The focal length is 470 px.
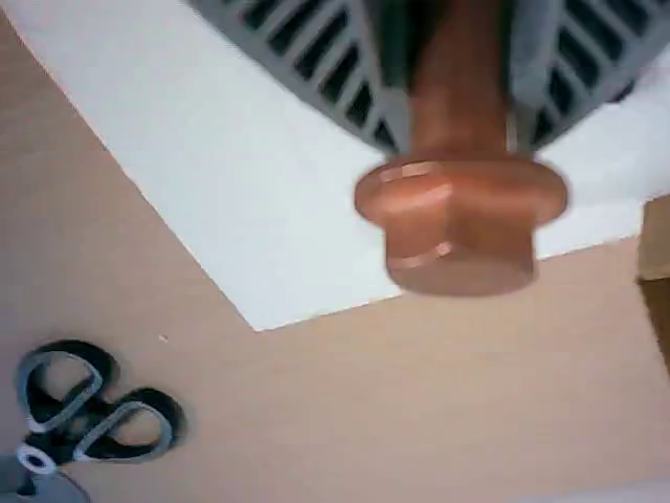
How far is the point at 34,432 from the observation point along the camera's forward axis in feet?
0.79

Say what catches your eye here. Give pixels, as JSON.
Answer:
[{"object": "copper bolt", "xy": [461, 225]}]
